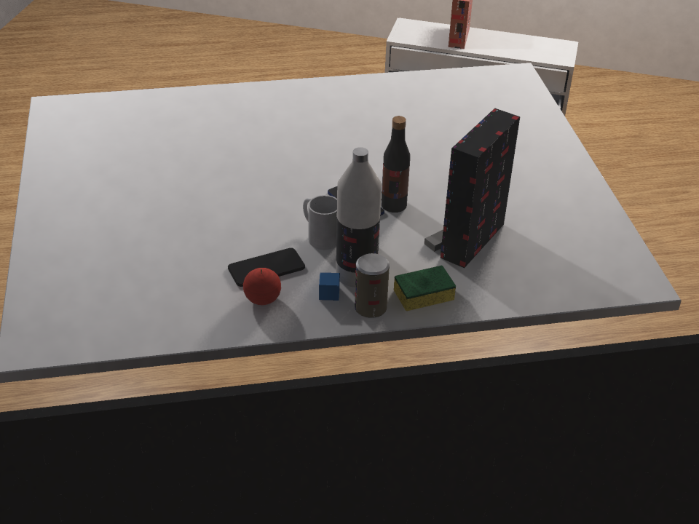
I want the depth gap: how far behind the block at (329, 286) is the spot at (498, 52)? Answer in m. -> 1.61
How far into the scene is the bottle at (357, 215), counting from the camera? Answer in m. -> 1.98
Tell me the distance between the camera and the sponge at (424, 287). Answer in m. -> 2.04
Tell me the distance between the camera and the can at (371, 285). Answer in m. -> 1.97
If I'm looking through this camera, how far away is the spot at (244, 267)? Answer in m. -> 2.13
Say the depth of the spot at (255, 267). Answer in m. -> 2.13
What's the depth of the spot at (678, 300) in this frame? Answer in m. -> 2.09
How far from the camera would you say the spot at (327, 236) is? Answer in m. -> 2.17
